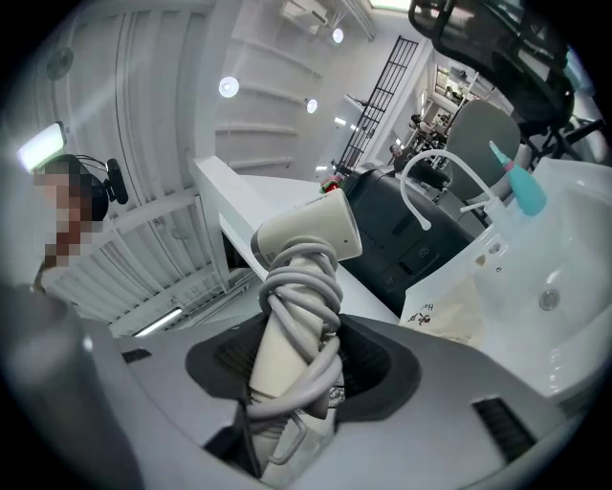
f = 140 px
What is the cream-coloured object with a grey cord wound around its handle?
A hair dryer
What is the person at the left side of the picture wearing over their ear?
Black headphones
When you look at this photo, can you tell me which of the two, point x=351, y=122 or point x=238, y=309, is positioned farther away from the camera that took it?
point x=351, y=122
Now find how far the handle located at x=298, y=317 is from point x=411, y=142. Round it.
6.5 metres
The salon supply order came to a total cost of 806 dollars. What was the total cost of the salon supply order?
806 dollars
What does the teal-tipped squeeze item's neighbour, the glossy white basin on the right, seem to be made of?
Glazed ceramic
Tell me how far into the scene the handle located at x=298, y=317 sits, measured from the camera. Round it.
0.1 metres
